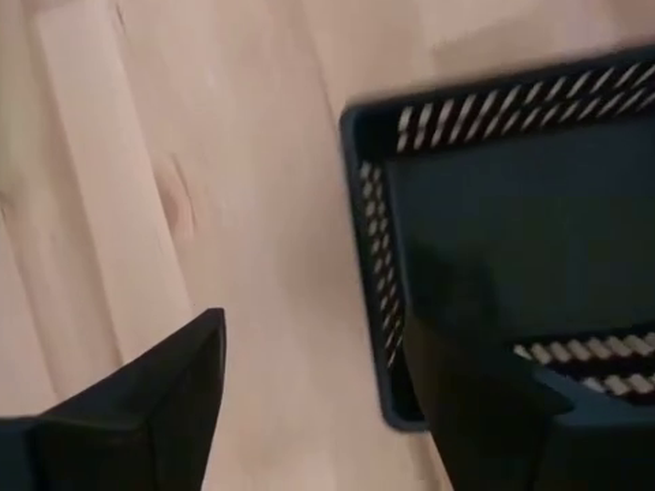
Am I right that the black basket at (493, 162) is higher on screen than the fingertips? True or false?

True

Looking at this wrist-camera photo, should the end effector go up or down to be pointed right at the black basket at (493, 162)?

up

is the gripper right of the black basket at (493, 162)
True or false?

False

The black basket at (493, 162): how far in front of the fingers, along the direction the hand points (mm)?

89

